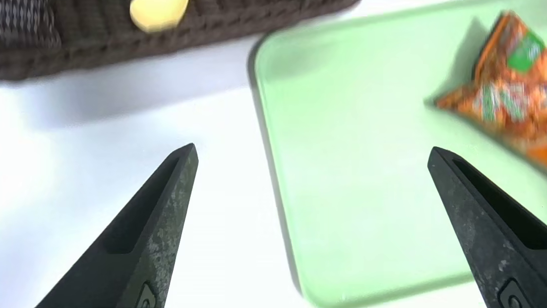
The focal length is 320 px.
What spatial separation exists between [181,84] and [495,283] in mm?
295

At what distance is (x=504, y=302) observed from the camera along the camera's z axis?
7.6 centimetres

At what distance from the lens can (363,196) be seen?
30.1 cm

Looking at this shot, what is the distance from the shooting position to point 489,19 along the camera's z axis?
31.3 centimetres

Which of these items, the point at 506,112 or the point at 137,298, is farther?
the point at 506,112

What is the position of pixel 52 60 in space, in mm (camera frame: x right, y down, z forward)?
(-142, -60, 213)

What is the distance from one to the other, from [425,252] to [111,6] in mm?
375

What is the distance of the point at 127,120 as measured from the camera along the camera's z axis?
0.313 m

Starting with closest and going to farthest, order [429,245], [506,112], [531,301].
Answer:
[531,301]
[506,112]
[429,245]

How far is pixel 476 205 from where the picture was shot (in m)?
0.088

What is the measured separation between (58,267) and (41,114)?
146mm

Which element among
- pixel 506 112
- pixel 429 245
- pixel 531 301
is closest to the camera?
pixel 531 301

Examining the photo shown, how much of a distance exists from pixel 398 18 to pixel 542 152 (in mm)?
181

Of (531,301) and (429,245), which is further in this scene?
(429,245)

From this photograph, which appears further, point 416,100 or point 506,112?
point 416,100

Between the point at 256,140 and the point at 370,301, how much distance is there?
0.188 m

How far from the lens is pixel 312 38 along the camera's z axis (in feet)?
1.028

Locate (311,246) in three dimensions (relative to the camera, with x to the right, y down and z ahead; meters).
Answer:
(0.036, 0.087, 0.298)

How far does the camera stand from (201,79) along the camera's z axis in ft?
1.033

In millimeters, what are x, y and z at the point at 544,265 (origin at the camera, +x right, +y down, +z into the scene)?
(60, 25, 67)

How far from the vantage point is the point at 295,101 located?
309 mm

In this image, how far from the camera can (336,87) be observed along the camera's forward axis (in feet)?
1.016

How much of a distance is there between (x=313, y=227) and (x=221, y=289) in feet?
0.342
